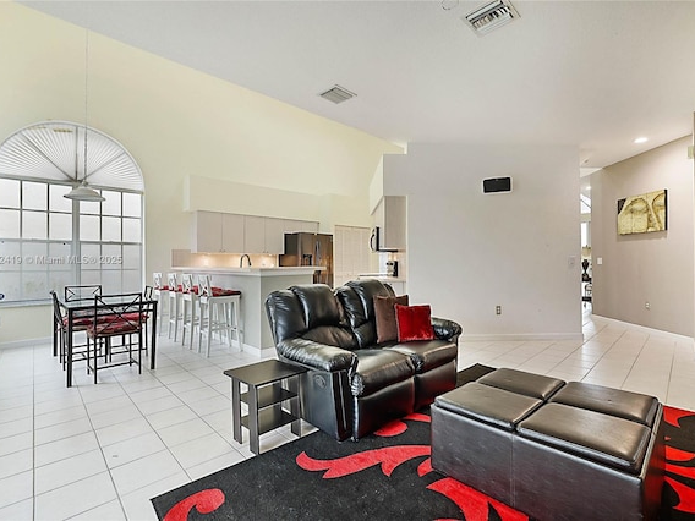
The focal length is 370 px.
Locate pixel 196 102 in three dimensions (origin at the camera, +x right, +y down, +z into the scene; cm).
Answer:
(-286, -301, 719)

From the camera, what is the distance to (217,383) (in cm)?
360

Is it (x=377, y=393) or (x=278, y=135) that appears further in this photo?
(x=278, y=135)

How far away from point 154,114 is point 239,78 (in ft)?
12.7

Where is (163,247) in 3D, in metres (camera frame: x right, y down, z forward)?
(-3.25, -0.23, 6.71)

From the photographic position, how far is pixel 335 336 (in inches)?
124

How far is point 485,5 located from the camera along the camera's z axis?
251 centimetres

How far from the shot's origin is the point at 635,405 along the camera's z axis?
1.91 meters

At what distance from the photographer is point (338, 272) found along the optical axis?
899cm

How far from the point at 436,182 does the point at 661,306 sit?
4028 mm

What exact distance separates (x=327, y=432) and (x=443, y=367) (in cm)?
115

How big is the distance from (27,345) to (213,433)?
176 inches

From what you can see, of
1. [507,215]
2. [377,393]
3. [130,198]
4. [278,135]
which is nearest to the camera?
[377,393]

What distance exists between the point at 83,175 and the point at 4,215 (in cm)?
116

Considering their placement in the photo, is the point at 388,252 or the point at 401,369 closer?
the point at 401,369

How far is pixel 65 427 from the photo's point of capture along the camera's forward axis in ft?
8.93

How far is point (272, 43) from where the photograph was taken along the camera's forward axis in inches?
118

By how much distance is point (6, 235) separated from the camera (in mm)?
5361

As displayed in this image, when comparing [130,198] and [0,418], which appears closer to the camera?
[0,418]

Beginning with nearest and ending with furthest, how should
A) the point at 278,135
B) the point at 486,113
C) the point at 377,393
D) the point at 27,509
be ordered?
1. the point at 27,509
2. the point at 377,393
3. the point at 486,113
4. the point at 278,135

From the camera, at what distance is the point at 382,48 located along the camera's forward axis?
3042 millimetres

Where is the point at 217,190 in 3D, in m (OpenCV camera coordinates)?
(-2.46, -1.33, 7.15)

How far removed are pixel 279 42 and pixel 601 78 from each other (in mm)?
2996
